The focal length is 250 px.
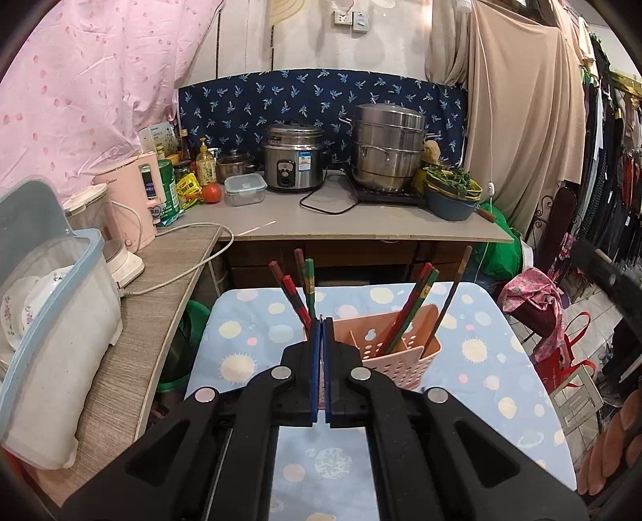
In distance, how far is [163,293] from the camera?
42.9cm

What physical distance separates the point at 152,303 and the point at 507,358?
0.736 m

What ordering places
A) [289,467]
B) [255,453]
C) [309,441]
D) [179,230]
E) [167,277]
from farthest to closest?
1. [179,230]
2. [167,277]
3. [309,441]
4. [289,467]
5. [255,453]

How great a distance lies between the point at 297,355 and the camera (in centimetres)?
9.4

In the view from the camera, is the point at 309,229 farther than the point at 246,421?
Yes

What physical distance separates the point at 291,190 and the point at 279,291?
0.502 meters

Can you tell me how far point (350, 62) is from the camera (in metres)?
0.938

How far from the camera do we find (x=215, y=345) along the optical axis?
1.381 feet

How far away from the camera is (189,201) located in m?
0.829

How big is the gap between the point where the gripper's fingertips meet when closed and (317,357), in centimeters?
3.8

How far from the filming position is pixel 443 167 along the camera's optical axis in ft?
2.912

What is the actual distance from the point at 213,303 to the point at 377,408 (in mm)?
819

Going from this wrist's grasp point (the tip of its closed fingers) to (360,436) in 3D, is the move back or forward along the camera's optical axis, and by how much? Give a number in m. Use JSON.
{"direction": "forward", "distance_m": 0.163}

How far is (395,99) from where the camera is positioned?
96.4 centimetres

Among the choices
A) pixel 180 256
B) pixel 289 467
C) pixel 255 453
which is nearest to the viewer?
pixel 255 453

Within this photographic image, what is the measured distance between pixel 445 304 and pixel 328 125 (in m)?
1.024

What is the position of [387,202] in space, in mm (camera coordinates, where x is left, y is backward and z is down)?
(-250, -907, -219)

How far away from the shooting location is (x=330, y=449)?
27.7 cm

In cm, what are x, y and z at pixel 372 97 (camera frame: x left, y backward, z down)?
(-23.6, -95.9, -76.2)

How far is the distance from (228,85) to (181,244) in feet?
2.718

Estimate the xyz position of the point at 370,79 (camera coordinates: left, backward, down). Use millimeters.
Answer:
(-226, -905, -838)

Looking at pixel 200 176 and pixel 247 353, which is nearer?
pixel 247 353

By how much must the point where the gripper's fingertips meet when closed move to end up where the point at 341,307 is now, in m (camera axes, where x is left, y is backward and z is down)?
(-0.041, -0.385, 0.066)

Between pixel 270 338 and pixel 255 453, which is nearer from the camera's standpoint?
pixel 255 453

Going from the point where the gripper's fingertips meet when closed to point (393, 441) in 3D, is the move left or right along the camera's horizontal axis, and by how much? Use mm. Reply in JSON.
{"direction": "right", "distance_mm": 18}

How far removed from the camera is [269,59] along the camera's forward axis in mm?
896

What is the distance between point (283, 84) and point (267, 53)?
24.1 cm
